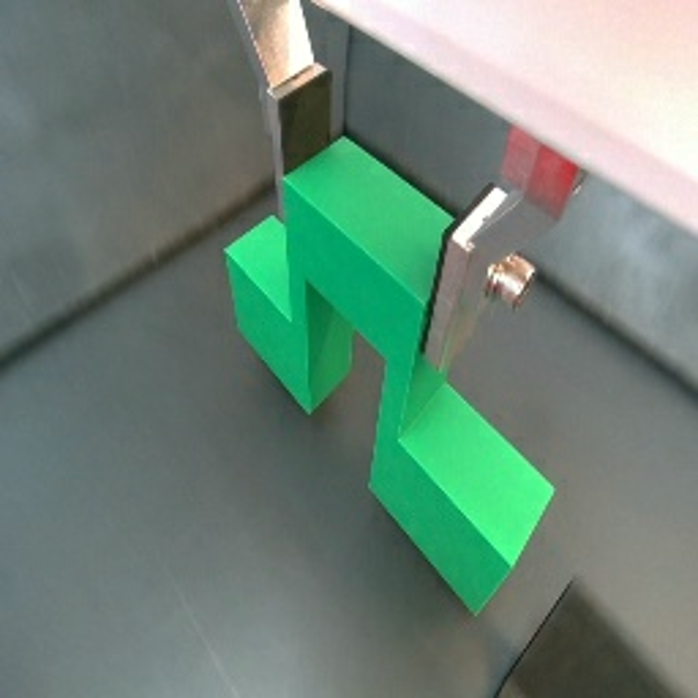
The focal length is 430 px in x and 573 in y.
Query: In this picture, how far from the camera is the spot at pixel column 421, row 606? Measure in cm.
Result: 19.0
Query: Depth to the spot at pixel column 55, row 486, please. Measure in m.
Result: 0.215
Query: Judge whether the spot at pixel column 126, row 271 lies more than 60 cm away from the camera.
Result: no
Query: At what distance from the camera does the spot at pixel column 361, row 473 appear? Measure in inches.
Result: 8.7
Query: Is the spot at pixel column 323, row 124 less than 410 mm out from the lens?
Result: yes
